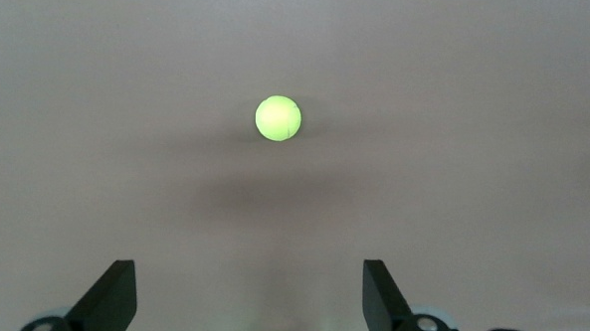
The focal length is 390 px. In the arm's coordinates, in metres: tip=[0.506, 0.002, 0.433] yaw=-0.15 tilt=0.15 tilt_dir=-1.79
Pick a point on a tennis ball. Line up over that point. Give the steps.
Tennis ball: pixel (279, 118)
Where the gripper would land: (270, 97)
Error right in the picture: about 0.012 m
Error up in the picture: about -0.027 m
Picture right, in the arm's axes = (cos(yaw), sin(yaw)) = (cos(-0.15), sin(-0.15)) = (0.989, -0.149)
Picture up, in the arm's axes = (-sin(yaw), cos(yaw)) = (0.149, 0.989)
Move = error right * picture right + error up * picture up = 0.012 * (0.989, -0.149) + (-0.027) * (0.149, 0.989) = (0.008, -0.028) m
Goal = tip + move = (0.506, 0.002) + (0.008, -0.028) = (0.514, -0.026) m
Distance to move = sqrt(0.008^2 + (-0.028)^2) = 0.029 m
Lined up before the move (within 0.02 m)? 0.029 >= 0.02, so no
